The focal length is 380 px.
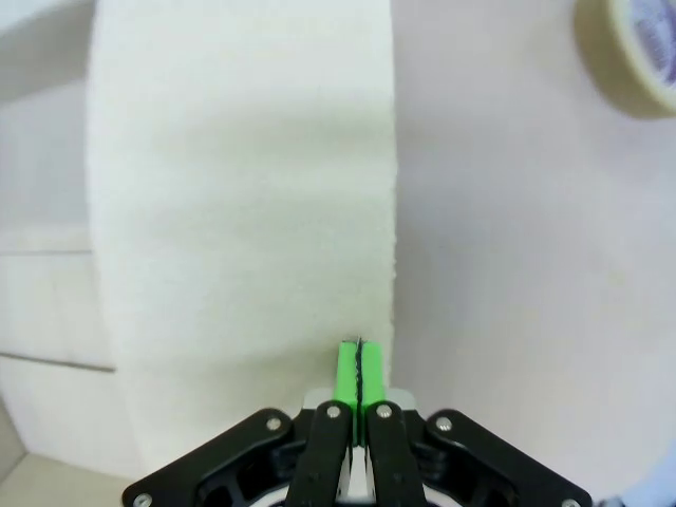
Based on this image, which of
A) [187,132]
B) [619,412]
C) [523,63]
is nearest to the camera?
[187,132]

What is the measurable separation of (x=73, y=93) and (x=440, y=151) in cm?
25.8

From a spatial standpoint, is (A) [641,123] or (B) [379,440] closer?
(B) [379,440]

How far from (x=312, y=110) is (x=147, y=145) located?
0.06 m

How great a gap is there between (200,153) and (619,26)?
0.815 ft

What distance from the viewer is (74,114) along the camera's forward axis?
211 mm

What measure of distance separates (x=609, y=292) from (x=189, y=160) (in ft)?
0.95

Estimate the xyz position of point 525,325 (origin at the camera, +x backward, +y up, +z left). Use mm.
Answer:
(-246, -45, -131)

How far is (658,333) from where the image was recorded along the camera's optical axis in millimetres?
250

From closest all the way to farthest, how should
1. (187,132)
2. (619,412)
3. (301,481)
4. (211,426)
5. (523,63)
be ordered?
(301,481), (187,132), (211,426), (523,63), (619,412)

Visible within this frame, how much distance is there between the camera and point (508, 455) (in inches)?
3.29

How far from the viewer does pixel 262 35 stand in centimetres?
11.4

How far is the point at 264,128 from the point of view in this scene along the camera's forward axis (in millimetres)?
123

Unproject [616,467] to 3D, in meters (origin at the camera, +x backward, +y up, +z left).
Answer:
(-0.281, -0.214, -0.288)

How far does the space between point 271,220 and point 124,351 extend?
7.9cm

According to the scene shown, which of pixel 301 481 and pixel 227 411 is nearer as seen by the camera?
pixel 301 481

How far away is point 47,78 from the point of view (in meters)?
0.20

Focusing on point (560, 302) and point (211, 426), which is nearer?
point (211, 426)

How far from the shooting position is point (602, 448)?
273 mm

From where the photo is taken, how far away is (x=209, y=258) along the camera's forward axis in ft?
0.43

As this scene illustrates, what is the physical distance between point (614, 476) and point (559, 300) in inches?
9.71

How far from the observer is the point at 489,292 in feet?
0.79

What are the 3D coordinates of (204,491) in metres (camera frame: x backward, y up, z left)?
(-0.076, -0.055, 0.032)
